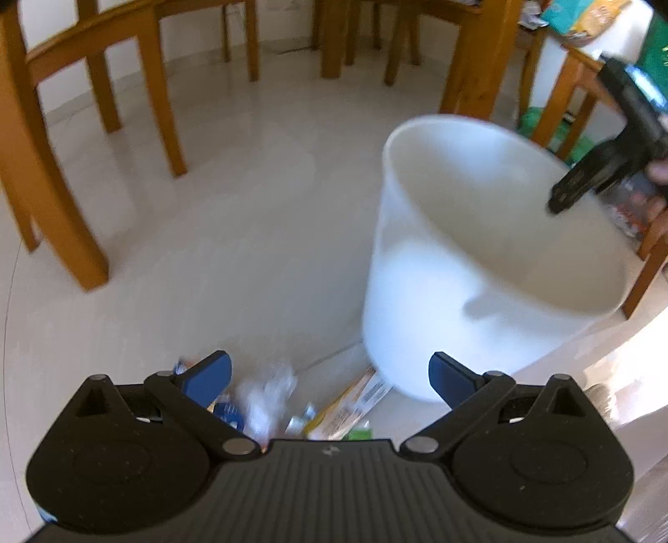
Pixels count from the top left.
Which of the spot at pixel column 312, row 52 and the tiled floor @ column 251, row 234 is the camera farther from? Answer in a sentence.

Comparing the spot at pixel column 312, row 52 with the tiled floor @ column 251, row 234, the object at greater depth is the spot at pixel column 312, row 52.

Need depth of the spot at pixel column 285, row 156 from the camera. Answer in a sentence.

The picture puts the spot at pixel column 285, row 156 at a depth of 669 millimetres.

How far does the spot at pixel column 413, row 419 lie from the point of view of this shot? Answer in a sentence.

In this image, the depth of the spot at pixel column 413, row 419 is roughly 348 millimetres.

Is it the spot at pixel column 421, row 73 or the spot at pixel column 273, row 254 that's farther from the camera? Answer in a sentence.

Between the spot at pixel column 273, row 254 and the spot at pixel column 421, row 73, the one that lies farther from the camera is the spot at pixel column 421, row 73.

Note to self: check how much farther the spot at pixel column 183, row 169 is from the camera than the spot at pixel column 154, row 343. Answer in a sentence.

The spot at pixel column 183, row 169 is more remote from the camera than the spot at pixel column 154, row 343 by 225 millimetres.

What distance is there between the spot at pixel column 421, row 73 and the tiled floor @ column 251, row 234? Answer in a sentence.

The direct distance between the spot at pixel column 421, row 73 and the tiled floor @ column 251, row 234 works out to 1286 millimetres.

